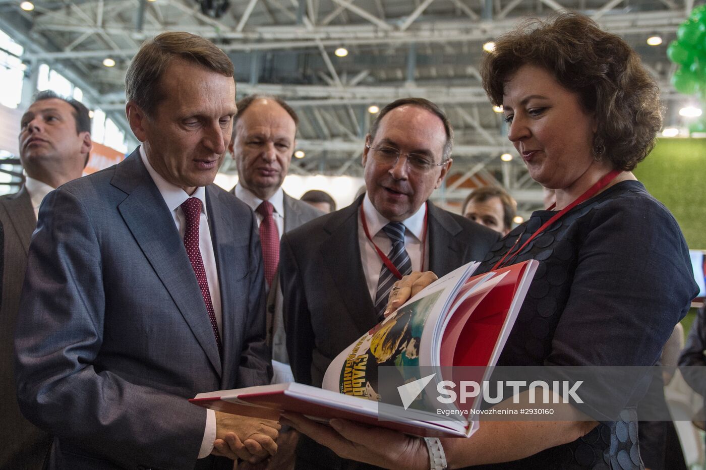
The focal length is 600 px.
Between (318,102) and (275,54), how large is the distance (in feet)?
4.86

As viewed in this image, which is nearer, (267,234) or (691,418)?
(267,234)

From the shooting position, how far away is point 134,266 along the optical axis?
1.62 meters

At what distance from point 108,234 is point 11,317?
3.68 feet

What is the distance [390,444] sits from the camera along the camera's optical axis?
1167 mm

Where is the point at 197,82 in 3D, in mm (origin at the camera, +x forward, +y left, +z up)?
(1763, 455, 446)

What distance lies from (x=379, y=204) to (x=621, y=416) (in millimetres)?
1152

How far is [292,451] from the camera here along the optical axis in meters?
1.57

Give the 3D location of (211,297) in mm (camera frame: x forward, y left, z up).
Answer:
(1821, 430, -189)

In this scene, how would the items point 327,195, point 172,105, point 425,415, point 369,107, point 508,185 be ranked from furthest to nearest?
point 508,185 → point 369,107 → point 327,195 → point 172,105 → point 425,415

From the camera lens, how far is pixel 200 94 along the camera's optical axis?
1.76 meters

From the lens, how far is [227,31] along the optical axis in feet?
38.8

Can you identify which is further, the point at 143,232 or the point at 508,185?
the point at 508,185

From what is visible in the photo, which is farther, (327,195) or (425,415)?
(327,195)

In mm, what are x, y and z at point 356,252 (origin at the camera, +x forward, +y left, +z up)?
(2219, -14, -64)

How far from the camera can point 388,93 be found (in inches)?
522

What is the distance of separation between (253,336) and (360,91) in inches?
475

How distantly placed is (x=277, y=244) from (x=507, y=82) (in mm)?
1757

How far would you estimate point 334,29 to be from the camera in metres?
11.4

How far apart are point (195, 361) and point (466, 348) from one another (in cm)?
83

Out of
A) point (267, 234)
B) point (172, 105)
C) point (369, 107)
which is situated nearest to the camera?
point (172, 105)

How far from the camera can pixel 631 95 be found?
1.48 metres

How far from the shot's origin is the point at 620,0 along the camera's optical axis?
387 inches
